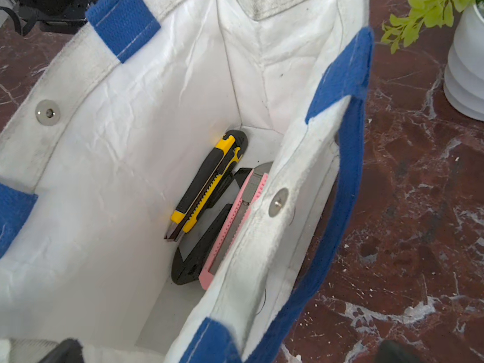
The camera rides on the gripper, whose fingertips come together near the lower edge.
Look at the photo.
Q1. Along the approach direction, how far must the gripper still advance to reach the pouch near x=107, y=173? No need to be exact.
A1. 149 mm

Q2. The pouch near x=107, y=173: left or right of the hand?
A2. left

